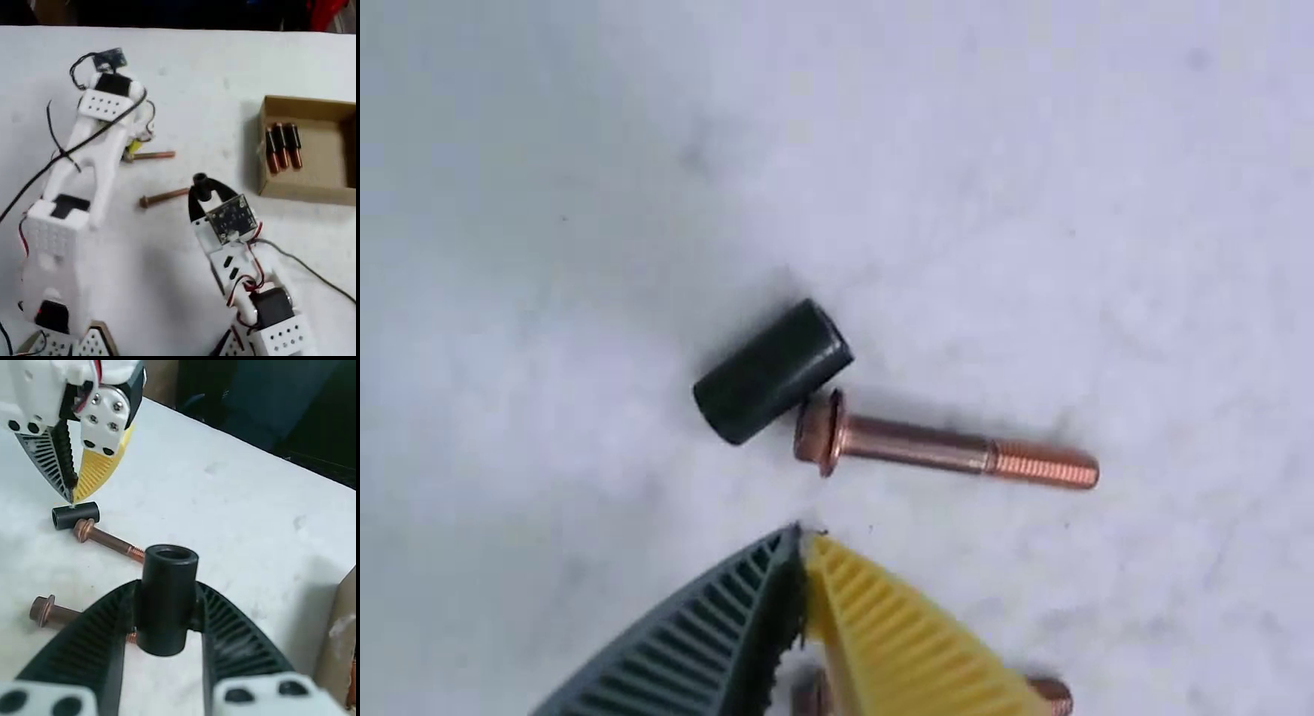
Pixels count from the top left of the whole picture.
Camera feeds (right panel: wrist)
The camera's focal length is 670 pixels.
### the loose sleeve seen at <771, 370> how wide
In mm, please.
About 17 mm.

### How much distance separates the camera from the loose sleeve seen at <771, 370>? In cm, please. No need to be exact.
I'd say 13 cm.

